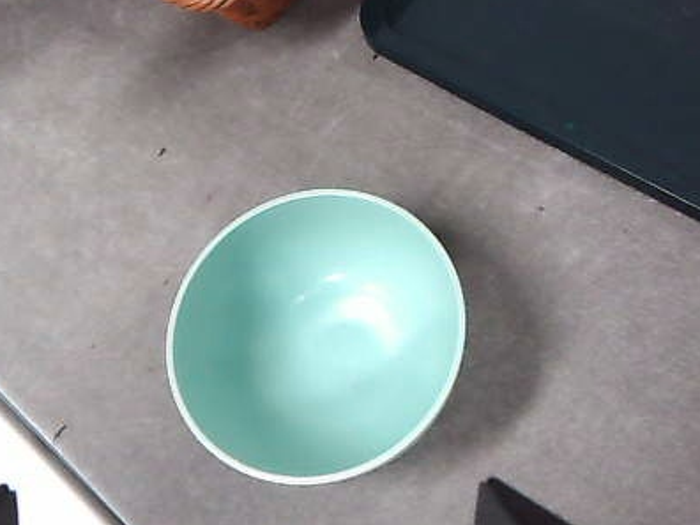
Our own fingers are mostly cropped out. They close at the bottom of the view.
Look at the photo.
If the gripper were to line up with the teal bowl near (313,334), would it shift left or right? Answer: Right, judging by the image.
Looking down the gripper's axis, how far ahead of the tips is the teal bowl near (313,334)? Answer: 9.0 inches.
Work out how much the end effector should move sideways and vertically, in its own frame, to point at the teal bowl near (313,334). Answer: Shift 1.2 inches right and 2.6 inches down.
